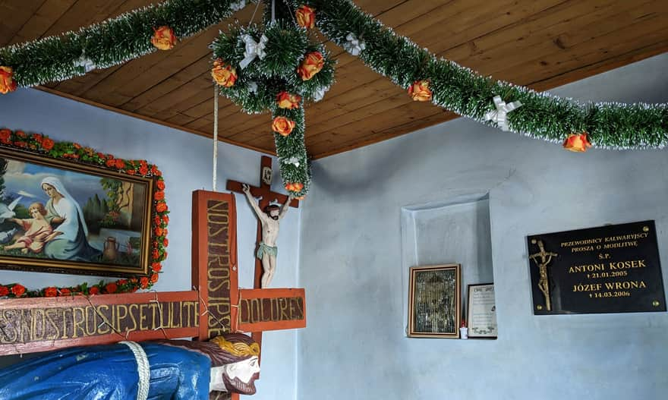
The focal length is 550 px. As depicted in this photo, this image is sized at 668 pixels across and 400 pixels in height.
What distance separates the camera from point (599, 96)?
2744 mm

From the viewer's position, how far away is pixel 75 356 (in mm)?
1467

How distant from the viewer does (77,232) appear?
2.89 metres

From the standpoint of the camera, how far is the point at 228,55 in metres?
1.40

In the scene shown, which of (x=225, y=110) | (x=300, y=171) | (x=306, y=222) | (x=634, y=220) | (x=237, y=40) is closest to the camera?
(x=237, y=40)

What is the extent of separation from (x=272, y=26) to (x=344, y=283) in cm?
258

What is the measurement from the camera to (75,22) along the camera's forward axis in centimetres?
229

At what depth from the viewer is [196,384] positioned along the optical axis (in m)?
1.58

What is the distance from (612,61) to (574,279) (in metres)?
1.07

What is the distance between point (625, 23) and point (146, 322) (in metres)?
2.21

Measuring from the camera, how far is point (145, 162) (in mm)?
3209

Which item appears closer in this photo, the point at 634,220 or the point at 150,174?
the point at 634,220

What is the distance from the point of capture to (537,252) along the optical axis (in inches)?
110

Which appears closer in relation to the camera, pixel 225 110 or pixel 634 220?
pixel 634 220

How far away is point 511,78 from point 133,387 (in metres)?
2.28

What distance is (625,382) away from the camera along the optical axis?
2.43 metres

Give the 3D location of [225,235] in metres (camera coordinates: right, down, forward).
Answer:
(-0.37, 0.12, 1.90)

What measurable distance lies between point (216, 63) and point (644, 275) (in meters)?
2.11

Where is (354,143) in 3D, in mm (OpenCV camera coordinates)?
(140, -390, 3830)

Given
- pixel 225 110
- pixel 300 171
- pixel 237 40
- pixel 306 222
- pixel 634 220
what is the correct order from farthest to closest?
pixel 306 222 → pixel 225 110 → pixel 634 220 → pixel 300 171 → pixel 237 40

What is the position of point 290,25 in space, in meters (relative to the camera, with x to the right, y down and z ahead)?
(-0.12, -0.49, 1.54)

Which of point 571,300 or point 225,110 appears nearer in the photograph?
point 571,300

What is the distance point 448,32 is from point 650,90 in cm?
103
